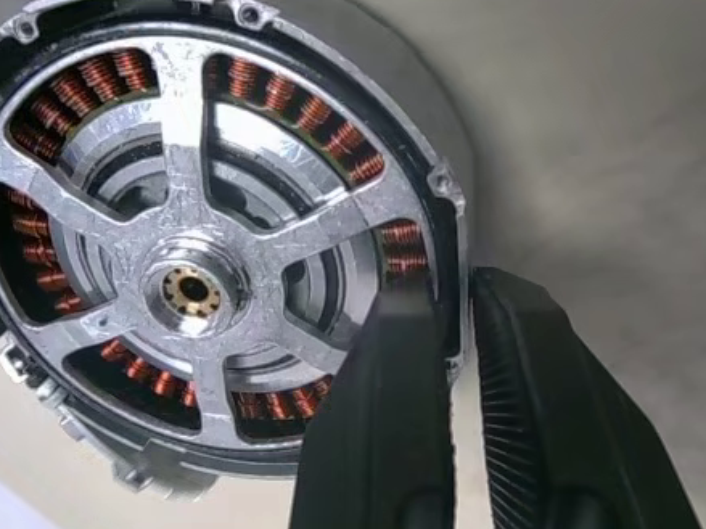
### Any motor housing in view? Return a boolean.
True

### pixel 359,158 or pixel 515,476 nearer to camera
Pixel 515,476.

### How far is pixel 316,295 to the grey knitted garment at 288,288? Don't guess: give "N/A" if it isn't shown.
N/A

